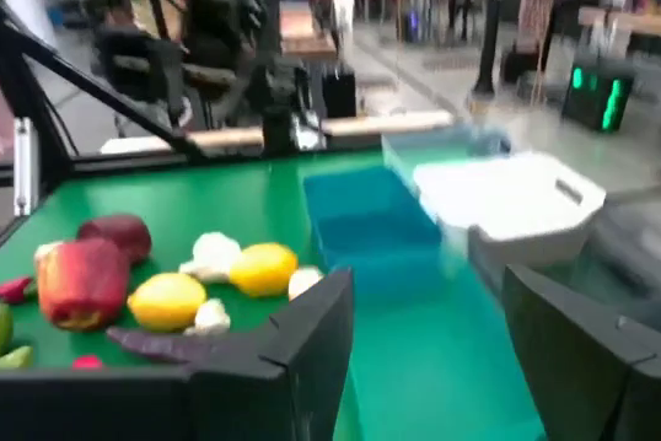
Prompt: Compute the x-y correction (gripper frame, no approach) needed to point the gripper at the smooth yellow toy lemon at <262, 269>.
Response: left by 0.138 m; down by 0.134 m

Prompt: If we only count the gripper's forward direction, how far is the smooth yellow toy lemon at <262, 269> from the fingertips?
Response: 0.267 m

